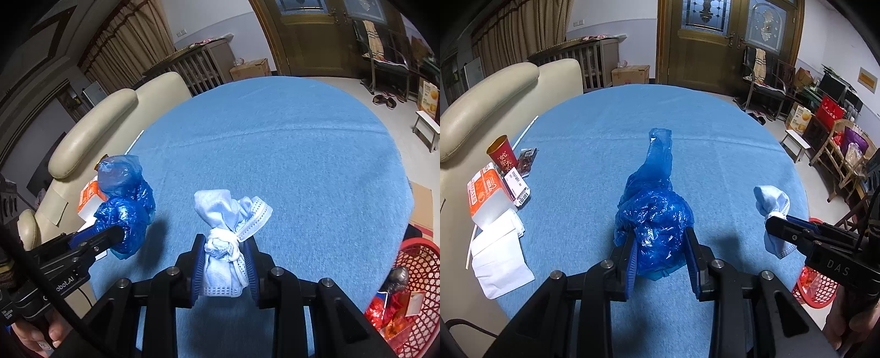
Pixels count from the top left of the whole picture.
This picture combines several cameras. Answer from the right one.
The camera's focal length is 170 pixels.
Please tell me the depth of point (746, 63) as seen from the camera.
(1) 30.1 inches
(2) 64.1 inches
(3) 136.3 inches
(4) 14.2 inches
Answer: 2
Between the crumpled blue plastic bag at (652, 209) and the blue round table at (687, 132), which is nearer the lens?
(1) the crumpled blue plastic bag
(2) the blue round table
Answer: 1
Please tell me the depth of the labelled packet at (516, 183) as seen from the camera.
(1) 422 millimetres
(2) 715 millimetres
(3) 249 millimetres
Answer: 3
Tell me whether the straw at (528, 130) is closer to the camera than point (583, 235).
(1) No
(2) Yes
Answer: 1
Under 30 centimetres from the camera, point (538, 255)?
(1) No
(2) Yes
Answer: 2
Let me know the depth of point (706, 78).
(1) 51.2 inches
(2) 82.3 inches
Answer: 2
